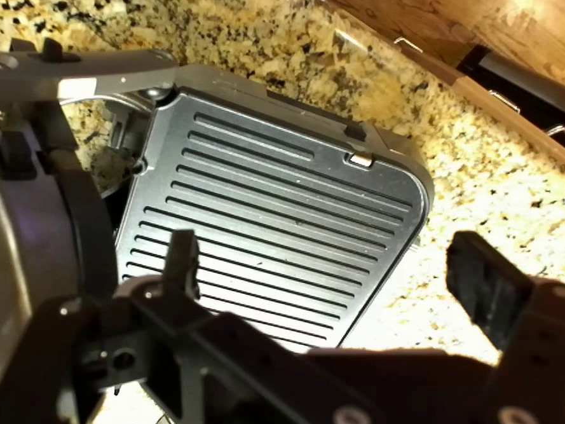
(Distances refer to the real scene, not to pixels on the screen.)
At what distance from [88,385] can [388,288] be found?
0.484m

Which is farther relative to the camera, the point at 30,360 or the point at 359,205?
the point at 359,205

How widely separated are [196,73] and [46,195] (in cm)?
21.0

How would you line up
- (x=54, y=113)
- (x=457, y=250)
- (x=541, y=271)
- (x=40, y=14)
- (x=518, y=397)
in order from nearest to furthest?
(x=518, y=397), (x=457, y=250), (x=54, y=113), (x=40, y=14), (x=541, y=271)

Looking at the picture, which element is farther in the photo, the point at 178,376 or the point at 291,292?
the point at 291,292

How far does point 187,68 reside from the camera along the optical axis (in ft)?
1.140

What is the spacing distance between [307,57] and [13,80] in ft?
0.875

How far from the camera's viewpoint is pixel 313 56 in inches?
15.92

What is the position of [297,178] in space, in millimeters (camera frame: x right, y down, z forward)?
(11, -26, 363)

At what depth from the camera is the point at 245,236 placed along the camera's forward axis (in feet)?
1.263

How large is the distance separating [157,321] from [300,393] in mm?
41

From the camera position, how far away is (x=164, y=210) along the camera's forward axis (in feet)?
1.184

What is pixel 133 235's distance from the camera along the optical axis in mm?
368

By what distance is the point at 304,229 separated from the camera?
39.1 centimetres

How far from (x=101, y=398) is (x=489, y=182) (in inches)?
18.59

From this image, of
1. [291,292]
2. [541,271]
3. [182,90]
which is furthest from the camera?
[541,271]

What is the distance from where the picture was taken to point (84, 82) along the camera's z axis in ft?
0.723

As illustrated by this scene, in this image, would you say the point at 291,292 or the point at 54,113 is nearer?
the point at 54,113

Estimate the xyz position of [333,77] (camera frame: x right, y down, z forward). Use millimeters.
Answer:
(44, -119, 417)

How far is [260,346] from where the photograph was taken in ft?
0.290

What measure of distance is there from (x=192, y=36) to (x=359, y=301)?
0.277 meters

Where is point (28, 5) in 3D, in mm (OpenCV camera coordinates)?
(-197, -161, 344)

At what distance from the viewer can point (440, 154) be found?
47.3 centimetres
